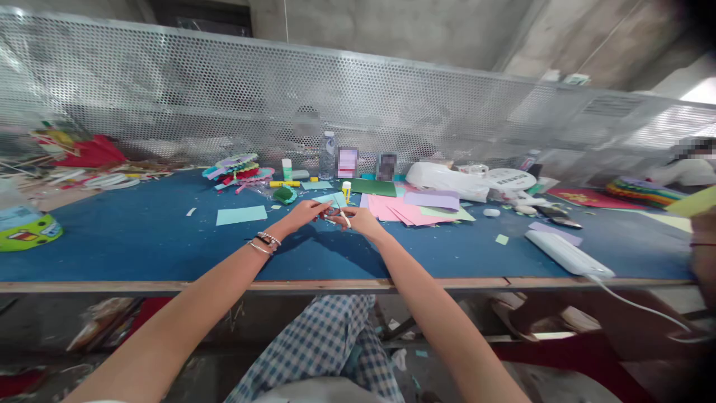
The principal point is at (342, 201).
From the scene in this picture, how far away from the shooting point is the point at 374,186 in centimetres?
69.9

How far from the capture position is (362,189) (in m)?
0.660

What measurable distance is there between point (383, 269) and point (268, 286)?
200 millimetres

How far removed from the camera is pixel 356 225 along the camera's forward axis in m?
0.359

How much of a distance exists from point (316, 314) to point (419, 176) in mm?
658

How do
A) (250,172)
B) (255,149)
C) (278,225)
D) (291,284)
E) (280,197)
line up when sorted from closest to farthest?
(291,284), (278,225), (280,197), (250,172), (255,149)

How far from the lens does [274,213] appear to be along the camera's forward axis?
18.61 inches

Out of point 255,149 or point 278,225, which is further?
point 255,149

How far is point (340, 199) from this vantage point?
401mm

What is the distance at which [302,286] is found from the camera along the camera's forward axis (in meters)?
0.289

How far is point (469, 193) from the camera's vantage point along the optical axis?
60.6cm

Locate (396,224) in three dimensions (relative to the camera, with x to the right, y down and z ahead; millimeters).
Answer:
(145, 82, 474)

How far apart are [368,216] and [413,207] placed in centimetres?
25.8

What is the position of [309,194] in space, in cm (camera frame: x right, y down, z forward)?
(-11.2, -2.9, 57.8)

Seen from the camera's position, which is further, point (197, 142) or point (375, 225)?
point (197, 142)

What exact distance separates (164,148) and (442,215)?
48.66 inches

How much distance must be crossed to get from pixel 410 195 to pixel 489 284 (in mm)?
376

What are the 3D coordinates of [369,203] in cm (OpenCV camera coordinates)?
(8.4, 0.9, 56.2)

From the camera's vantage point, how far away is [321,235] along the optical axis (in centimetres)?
40.0

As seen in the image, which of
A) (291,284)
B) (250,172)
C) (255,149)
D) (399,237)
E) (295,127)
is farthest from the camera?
(255,149)

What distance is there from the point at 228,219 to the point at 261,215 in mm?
72

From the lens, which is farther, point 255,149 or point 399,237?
point 255,149

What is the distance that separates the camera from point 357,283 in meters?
0.300
